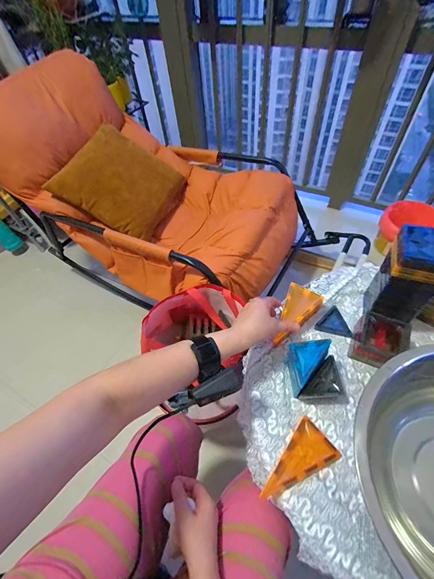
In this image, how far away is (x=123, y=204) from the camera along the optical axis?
3.187 ft

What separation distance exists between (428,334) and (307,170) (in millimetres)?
1200

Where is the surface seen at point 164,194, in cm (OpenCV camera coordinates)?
(-20.6, -37.7, 110.1)

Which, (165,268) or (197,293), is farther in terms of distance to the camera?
(165,268)

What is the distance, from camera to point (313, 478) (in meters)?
0.423

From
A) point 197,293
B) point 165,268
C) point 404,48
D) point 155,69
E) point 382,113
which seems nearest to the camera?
point 197,293

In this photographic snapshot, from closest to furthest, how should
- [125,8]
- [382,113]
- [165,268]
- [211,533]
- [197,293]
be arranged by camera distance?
1. [211,533]
2. [197,293]
3. [165,268]
4. [382,113]
5. [125,8]

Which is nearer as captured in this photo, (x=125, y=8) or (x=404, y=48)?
(x=404, y=48)

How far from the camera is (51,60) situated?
102.1cm

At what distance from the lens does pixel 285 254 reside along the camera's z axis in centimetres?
118.5

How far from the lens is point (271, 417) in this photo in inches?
18.88

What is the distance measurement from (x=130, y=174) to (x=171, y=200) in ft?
0.596

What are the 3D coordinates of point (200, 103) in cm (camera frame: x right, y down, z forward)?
(-10.4, -115.3, 172.3)

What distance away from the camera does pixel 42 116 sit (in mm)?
1034

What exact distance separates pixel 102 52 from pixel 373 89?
1.332 metres

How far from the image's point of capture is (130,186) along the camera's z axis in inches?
40.82

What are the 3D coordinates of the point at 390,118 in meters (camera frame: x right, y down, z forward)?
(0.747, -0.736, 1.195)

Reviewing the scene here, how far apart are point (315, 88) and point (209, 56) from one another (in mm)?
651

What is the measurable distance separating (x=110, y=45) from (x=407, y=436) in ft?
6.453

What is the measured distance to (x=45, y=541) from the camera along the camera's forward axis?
45.0 centimetres

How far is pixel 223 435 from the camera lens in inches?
39.78

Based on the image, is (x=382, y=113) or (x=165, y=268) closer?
(x=165, y=268)

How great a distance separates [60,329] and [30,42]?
73.60 inches
